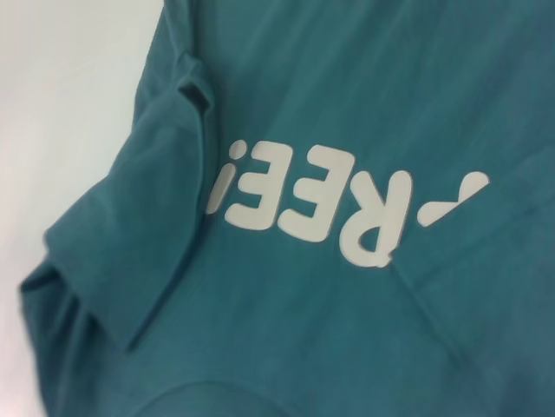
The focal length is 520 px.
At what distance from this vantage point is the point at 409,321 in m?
0.245

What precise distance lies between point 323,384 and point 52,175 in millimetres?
324

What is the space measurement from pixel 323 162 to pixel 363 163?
0.085 feet

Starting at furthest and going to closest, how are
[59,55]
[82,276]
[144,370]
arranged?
[59,55], [82,276], [144,370]

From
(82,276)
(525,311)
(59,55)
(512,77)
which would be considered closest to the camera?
(525,311)

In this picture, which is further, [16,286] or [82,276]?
[16,286]

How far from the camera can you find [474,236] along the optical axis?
0.782 ft

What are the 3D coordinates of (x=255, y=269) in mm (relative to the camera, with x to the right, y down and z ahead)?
(-16, 35, 305)

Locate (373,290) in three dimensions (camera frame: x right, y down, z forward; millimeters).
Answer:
(44, 40, 259)

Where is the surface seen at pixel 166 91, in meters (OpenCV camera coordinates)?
(-0.087, -0.089, 0.396)

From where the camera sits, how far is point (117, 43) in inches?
18.40

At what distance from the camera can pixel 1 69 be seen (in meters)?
0.587

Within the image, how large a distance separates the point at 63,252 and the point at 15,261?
4.22 inches

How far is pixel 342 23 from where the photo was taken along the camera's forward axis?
31.9 cm

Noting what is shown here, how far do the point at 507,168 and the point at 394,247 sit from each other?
6.3 cm

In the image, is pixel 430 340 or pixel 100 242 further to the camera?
pixel 100 242

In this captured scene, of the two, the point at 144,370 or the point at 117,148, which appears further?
the point at 117,148

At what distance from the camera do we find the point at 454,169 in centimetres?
25.2

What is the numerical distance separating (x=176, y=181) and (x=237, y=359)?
0.432 ft

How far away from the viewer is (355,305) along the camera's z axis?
0.263 metres

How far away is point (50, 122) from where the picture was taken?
1.620 feet

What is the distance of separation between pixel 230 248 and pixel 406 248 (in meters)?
0.113

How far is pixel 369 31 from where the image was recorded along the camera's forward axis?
30.5cm
